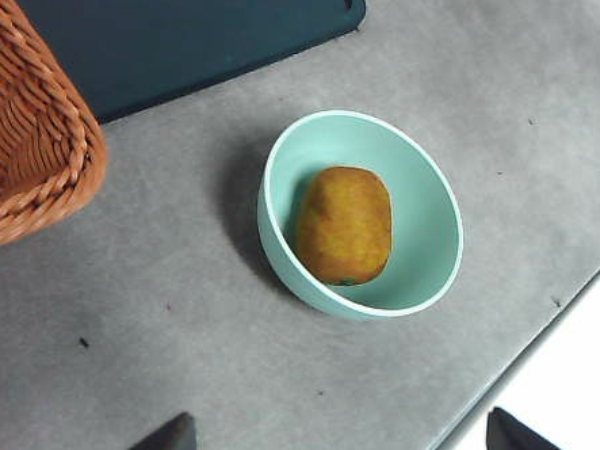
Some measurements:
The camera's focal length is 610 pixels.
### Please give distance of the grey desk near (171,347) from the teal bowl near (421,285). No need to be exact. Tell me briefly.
Close to 14 centimetres.

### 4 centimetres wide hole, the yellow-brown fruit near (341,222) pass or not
no

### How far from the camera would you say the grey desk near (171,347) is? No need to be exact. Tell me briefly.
30 centimetres, roughly.

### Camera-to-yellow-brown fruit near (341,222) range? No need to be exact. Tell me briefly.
33 centimetres or so.

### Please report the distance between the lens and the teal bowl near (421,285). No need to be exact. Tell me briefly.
Roughly 35 centimetres.

